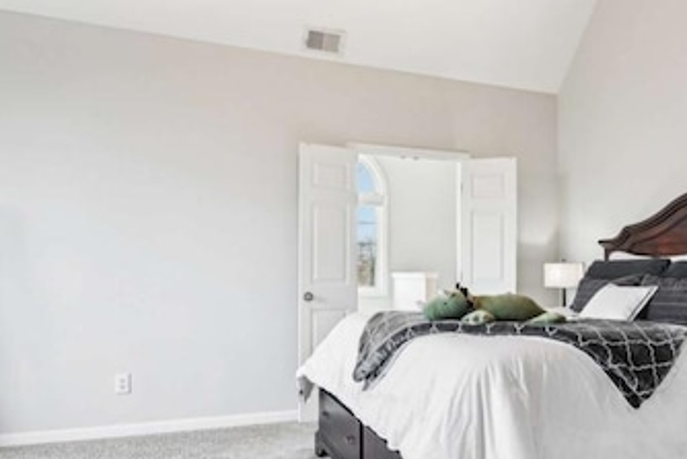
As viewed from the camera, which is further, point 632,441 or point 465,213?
point 465,213

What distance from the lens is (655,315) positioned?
2943mm

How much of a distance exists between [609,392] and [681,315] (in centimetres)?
110

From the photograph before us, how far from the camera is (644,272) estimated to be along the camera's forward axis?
3.49 meters

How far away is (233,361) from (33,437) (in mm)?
1255

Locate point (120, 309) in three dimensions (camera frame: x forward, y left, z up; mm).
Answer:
(4507, 1433, -545)

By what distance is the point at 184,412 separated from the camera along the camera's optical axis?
14.9 ft

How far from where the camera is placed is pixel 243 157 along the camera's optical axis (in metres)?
4.74

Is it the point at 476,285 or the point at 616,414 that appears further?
the point at 476,285

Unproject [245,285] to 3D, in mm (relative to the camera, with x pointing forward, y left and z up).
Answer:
(4689, 662, -404)

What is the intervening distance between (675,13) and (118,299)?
414 cm

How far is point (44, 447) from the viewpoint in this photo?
421cm

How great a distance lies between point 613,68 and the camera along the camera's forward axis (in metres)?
4.61

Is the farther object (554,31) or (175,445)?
(554,31)

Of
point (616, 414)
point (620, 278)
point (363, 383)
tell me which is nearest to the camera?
point (616, 414)

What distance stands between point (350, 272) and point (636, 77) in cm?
253

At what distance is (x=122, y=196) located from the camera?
4.55 m

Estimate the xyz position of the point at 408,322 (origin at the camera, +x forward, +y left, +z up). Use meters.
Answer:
(2.66, -0.28, -0.39)

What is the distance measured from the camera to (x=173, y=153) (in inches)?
182

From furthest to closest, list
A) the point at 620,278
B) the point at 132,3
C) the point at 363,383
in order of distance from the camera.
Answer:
the point at 132,3 > the point at 620,278 > the point at 363,383

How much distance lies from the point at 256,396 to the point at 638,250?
2904mm

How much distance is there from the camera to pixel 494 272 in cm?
506

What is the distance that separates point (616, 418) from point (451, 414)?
2.02 ft
